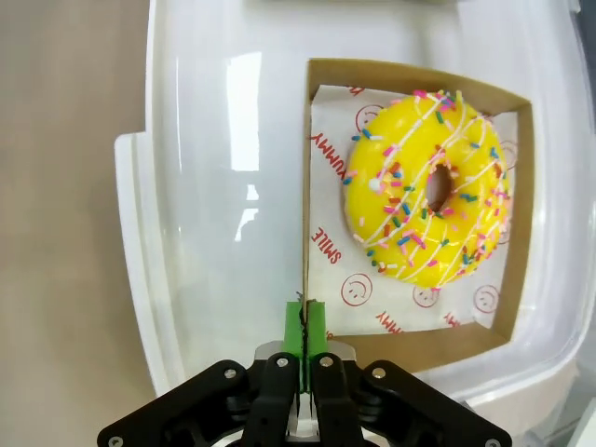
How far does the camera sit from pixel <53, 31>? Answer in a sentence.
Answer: Measured from the camera, pixel <53, 31> is 14.6 cm away.
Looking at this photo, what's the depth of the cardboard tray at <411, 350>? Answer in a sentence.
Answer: The range from the camera to the cardboard tray at <411, 350> is 17.3 cm.
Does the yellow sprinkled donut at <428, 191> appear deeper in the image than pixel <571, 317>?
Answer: No.
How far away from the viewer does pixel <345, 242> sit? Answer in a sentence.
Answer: The range from the camera to pixel <345, 242> is 17.2 cm.
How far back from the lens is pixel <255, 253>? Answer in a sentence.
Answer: The range from the camera to pixel <255, 253> is 17.1 cm.
